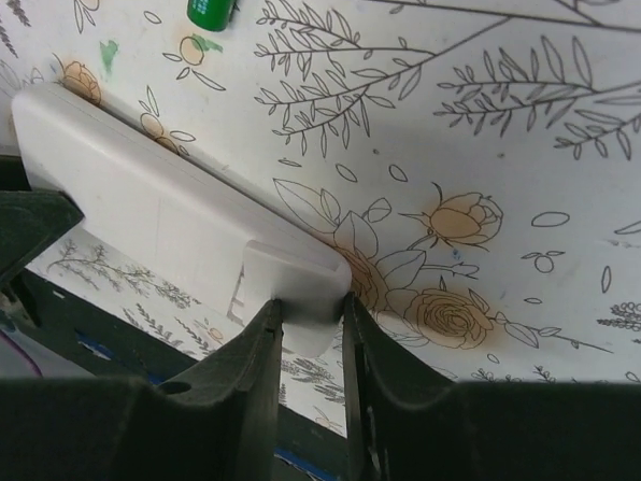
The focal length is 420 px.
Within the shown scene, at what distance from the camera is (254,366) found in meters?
0.085

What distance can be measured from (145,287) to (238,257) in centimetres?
10.4

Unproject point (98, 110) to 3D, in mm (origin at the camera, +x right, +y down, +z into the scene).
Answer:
(-77, -45, 147)

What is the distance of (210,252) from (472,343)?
0.094 m

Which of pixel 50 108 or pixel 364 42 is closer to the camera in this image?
pixel 364 42

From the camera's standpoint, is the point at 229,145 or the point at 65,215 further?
the point at 65,215

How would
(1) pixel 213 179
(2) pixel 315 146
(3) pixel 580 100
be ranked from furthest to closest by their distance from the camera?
1. (1) pixel 213 179
2. (2) pixel 315 146
3. (3) pixel 580 100

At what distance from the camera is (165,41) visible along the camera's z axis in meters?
0.125

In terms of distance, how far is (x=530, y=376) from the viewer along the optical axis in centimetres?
13.6

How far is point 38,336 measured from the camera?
0.381 metres

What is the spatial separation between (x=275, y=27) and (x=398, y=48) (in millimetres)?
32

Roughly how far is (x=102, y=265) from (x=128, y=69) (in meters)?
0.128

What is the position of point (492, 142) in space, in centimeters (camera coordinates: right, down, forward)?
(4.0, -2.3, 10.0)

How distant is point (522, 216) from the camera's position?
0.107 metres

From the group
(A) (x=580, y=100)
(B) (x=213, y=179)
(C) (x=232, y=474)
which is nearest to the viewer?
(C) (x=232, y=474)

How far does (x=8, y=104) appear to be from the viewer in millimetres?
181

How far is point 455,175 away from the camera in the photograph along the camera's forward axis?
10.9cm

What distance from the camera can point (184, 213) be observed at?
140 mm

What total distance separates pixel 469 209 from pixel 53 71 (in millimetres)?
154

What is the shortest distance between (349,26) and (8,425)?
98mm

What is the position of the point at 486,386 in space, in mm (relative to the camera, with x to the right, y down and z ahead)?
(13, 12, 34)

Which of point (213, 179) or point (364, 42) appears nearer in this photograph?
point (364, 42)

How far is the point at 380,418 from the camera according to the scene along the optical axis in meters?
0.063
